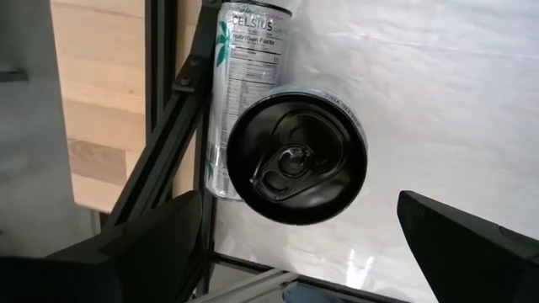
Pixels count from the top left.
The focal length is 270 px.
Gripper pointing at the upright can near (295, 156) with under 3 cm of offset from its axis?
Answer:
Yes
